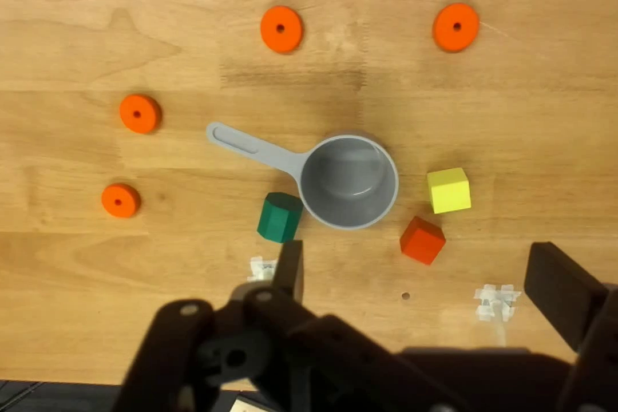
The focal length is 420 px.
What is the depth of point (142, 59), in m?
0.386
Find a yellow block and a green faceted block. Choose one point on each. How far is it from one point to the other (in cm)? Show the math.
Yellow block: at (450, 191), depth: about 38.6 cm
Green faceted block: at (280, 218), depth: about 39.8 cm
Offset across the image: about 16.0 cm
Depth offset = 39.8 - 38.6 = 1.2 cm
Total distance = sqrt(offset across the image^2 + depth offset^2) = sqrt(16.0^2 + 1.2^2) = 16.0 cm
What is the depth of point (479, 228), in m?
0.431
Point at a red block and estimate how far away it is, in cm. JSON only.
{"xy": [423, 244], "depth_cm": 40.6}
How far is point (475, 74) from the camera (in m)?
0.374
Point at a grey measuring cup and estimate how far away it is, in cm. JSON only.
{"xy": [349, 171], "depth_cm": 41.3}
